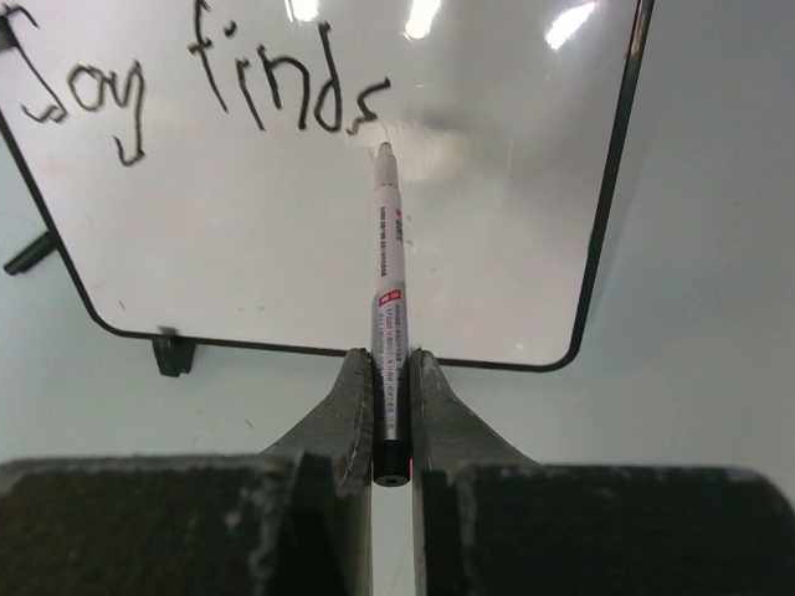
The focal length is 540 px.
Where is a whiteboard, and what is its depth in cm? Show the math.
Location: (201, 185)
Edge pixels: (30, 183), (601, 183)
Size in pixels = 601 - 30 = 571 px
Physical size ≈ 29.4 cm
Distance = focal length * physical size / size in pixels = 540 * 29.4 / 571 = 27.8 cm
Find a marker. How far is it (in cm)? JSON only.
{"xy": [388, 236], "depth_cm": 16.0}
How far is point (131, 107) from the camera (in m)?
0.253
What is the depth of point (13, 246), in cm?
40.2
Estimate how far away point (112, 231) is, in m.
0.299
